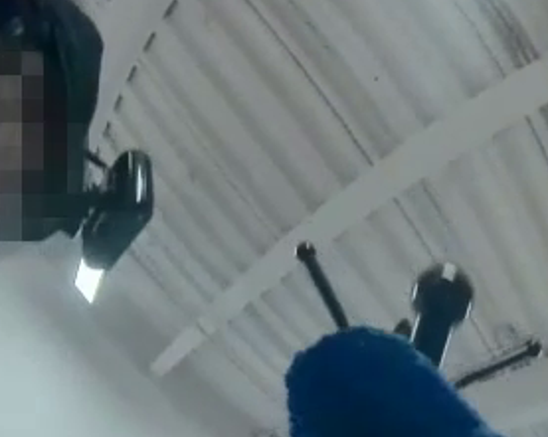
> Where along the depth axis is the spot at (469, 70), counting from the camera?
Its depth is about 118.3 cm.
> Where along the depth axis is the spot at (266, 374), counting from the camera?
Its depth is about 258.5 cm.
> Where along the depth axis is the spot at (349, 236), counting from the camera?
Its depth is about 173.5 cm.
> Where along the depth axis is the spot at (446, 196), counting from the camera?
Its depth is about 138.6 cm.
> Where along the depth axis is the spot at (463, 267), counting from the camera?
Its depth is about 141.9 cm.
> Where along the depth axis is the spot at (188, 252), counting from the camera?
Its depth is about 246.1 cm.
